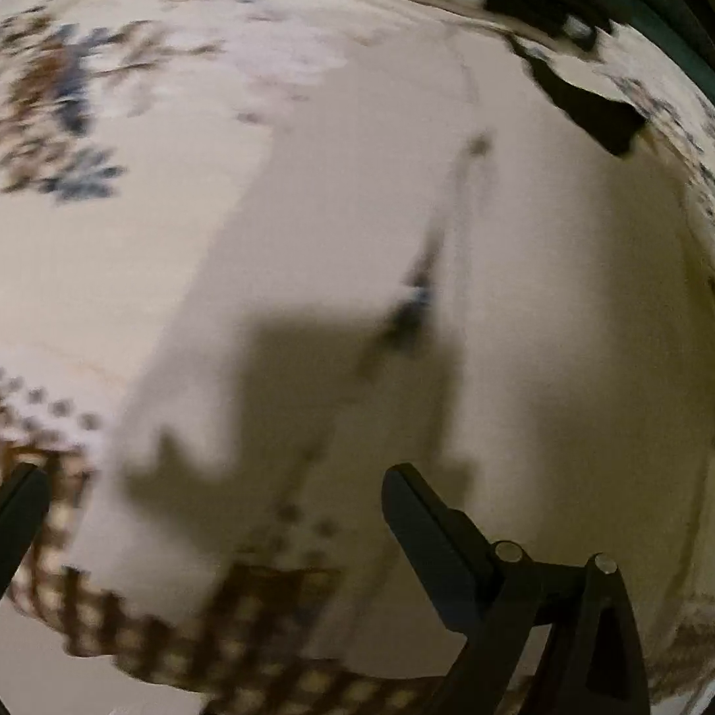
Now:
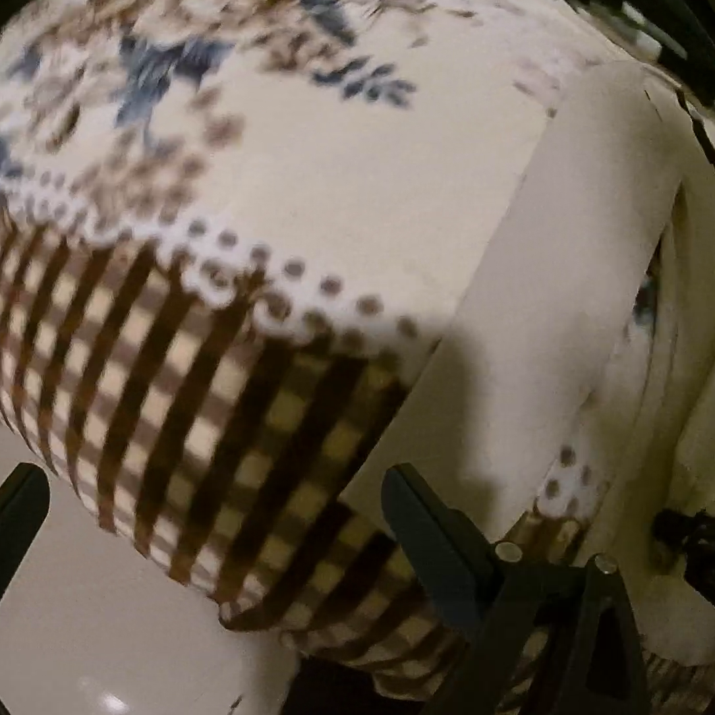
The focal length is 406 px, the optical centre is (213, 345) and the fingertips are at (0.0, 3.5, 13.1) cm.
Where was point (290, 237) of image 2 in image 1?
[12, 358]
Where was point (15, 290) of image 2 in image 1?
out of view
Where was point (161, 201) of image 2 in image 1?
out of view
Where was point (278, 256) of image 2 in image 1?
[5, 376]
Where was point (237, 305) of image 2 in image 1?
out of view
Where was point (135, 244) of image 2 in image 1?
out of view
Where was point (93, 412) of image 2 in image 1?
out of view
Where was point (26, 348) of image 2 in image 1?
out of view
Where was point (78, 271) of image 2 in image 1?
out of view
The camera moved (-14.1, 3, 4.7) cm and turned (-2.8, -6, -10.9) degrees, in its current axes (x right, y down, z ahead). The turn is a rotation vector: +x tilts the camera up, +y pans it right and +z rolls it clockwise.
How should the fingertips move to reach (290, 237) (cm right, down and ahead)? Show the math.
In image 1: (12, 358)
Lens distortion: too large to triangulate
Estimated depth ≈ 20.2 cm
Right of the camera ≈ 4.0 cm
Down from the camera ≈ -5.6 cm
Offset = (right, down, depth) - fingertips = (4.0, -5.6, 20.2) - (0.0, 3.5, 13.1) = (4.0, -9.1, 7.1) cm
Between the fingers? no
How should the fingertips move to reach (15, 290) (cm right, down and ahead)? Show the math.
In image 1: out of view, so can't triangulate
Estimated depth ≈ 25.1 cm
Right of the camera ≈ -13.5 cm
Down from the camera ≈ -3.7 cm
Offset = (right, down, depth) - fingertips = (-13.5, -3.7, 25.1) - (0.0, 3.5, 13.1) = (-13.5, -7.2, 12.0) cm
Between the fingers? no
